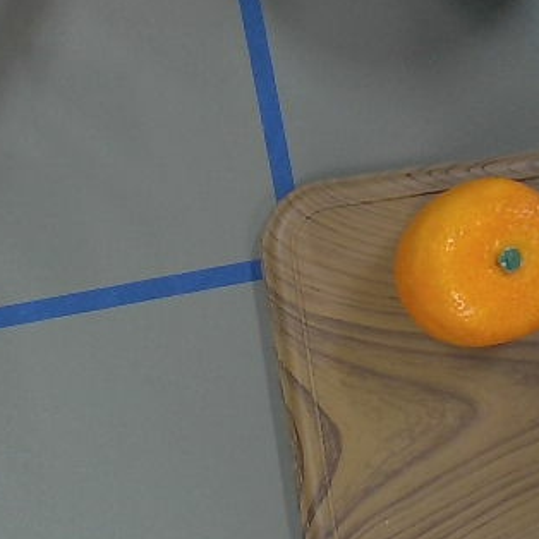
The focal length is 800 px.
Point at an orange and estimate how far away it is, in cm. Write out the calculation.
Position in the image: (486, 260)
Edge pixels: (448, 190), (522, 337)
Size in the image = √((522 − 448)² + (337 − 190)²) = 165 px
Real size ≈ 6.7 cm
Distance from the camera = focal length × real size / size in the image = 800 × 6.7 / 165 = 32.5 cm
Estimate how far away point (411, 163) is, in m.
0.382
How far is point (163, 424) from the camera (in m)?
0.378
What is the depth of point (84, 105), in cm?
38.2
